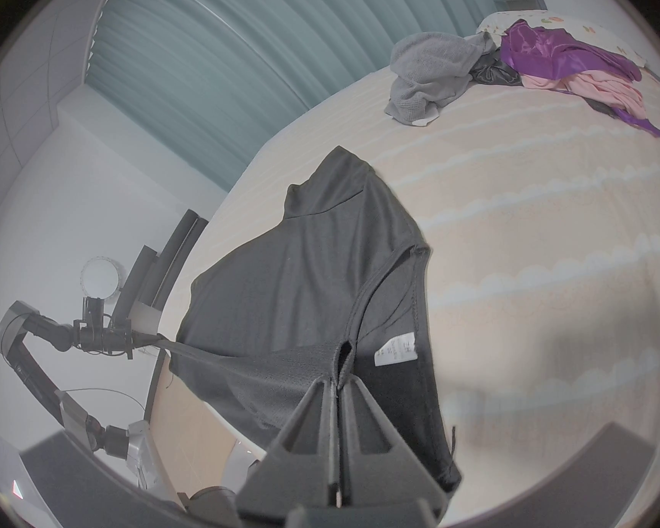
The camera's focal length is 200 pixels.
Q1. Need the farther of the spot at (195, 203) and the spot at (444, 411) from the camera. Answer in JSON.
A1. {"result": "spot at (195, 203)"}

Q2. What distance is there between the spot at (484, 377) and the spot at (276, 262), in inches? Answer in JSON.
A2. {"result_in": 11.0}

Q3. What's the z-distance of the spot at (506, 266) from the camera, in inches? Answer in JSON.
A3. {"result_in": 4.6}

